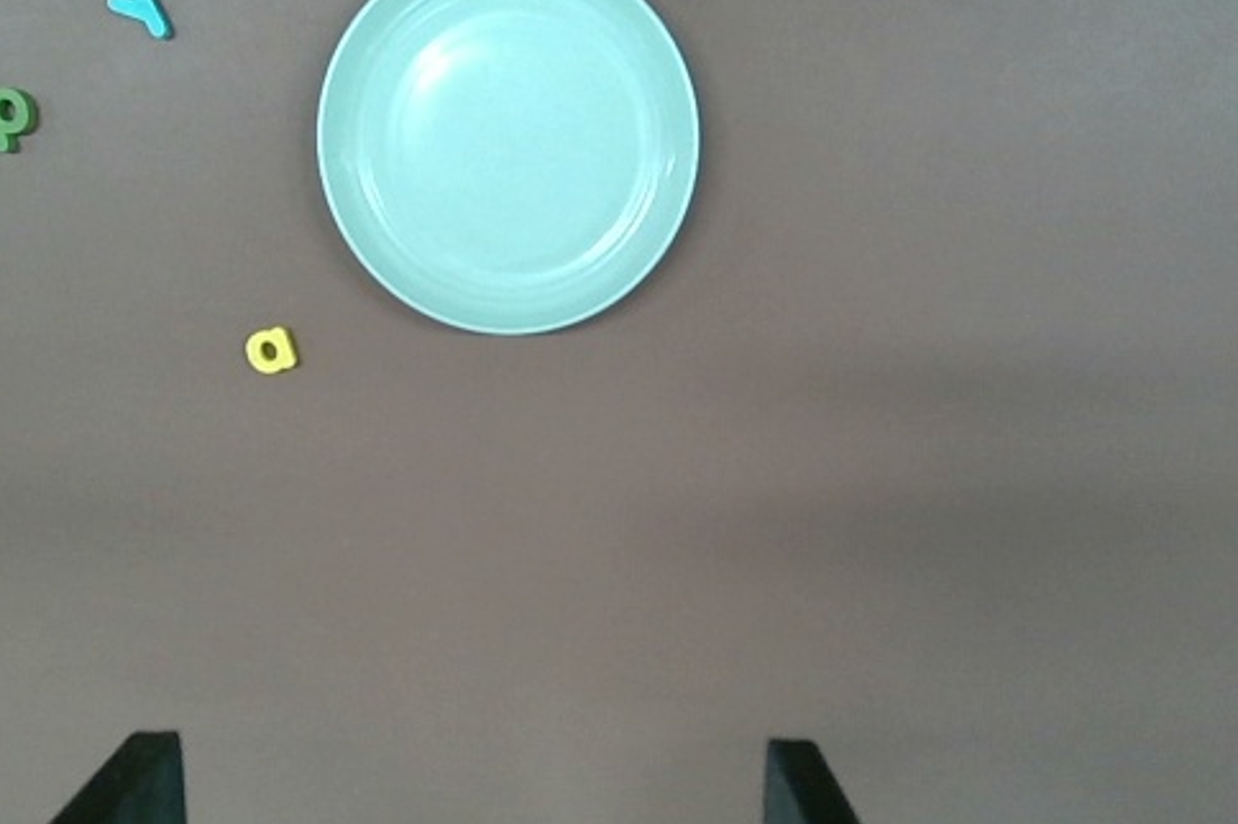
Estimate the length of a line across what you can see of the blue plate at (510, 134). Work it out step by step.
True span ≈ 19.7 cm
Edges: (318, 138), (697, 138)
Apparent span = 697 - 318 = 379 px
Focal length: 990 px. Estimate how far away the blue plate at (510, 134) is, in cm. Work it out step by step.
Depth = focal length · true span / apparent span = 990 · 19.7 / 379 = 51.5 cm
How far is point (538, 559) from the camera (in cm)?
59.9
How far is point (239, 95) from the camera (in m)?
0.535
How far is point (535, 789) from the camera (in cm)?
64.0
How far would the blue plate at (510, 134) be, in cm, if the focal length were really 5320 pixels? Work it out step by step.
Depth = focal length · true span / apparent span = 5320 · 19.7 / 379 = 276.5 cm
